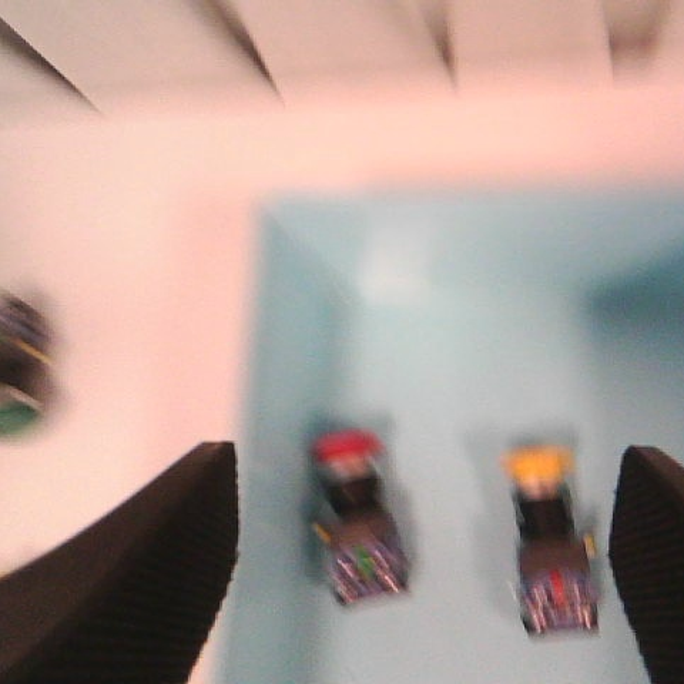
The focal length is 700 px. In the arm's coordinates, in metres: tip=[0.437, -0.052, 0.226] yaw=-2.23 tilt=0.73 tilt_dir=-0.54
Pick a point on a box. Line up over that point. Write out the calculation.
Box: pixel (405, 285)
Going straight down, the gripper lands at: (496, 565)
Offset right in the picture: about -0.042 m
Offset up in the picture: about 0.154 m
Picture right, in the arm's axes = (cos(yaw), sin(yaw)) = (cos(-2.23), sin(-2.23)) = (-0.612, -0.790)
Picture up, in the arm's axes = (-sin(yaw), cos(yaw)) = (0.790, -0.612)
Move = offset right * picture right + offset up * picture up = -0.042 * (-0.612, -0.790) + 0.154 * (0.790, -0.612) = (0.147, -0.061) m
Target = tip + move = (0.437, -0.052) + (0.147, -0.061) = (0.584, -0.113) m
Distance to move = sqrt(0.147^2 + (-0.061)^2) = 0.159 m
Lined up before moving (within 0.02 m)? 0.159 >= 0.02, so no
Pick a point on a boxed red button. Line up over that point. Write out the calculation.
Boxed red button: pixel (354, 520)
Going straight down, the gripper lands at: (496, 565)
Offset right in the picture: about -0.066 m
Offset up in the picture: about 0.023 m
Picture right, in the arm's axes = (cos(yaw), sin(yaw)) = (cos(-2.23), sin(-2.23)) = (-0.612, -0.790)
Picture up, in the arm's axes = (-sin(yaw), cos(yaw)) = (0.790, -0.612)
Move = offset right * picture right + offset up * picture up = -0.066 * (-0.612, -0.790) + 0.023 * (0.790, -0.612) = (0.059, 0.038) m
Target = tip + move = (0.437, -0.052) + (0.059, 0.038) = (0.496, -0.014) m
Distance to move = sqrt(0.059^2 + 0.038^2) = 0.070 m
Lined up before moving (within 0.02 m)? 0.070 >= 0.02, so no
